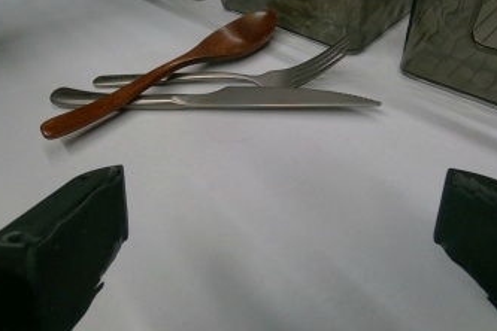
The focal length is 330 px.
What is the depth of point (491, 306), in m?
0.112
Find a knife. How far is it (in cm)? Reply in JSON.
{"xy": [235, 96], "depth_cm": 20.7}
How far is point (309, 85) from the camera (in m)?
0.209
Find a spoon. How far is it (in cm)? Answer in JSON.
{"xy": [238, 39], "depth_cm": 23.4}
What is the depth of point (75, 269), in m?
0.060
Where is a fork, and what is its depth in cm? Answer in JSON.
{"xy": [293, 76], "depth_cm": 21.2}
